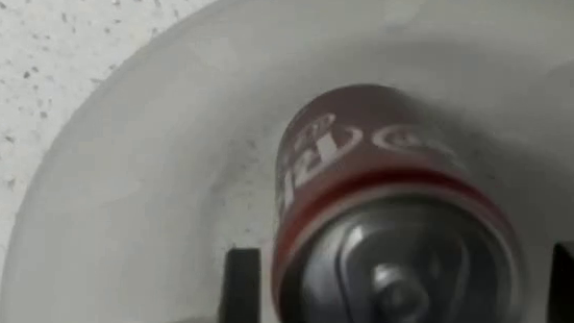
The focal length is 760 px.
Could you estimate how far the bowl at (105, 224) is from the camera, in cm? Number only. 19.2
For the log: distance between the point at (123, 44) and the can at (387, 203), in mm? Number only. 140
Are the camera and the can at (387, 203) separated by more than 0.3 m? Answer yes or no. No
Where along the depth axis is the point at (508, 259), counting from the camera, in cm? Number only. 14.6
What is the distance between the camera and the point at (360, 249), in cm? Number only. 14.5
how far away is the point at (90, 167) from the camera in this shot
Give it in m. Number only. 0.178
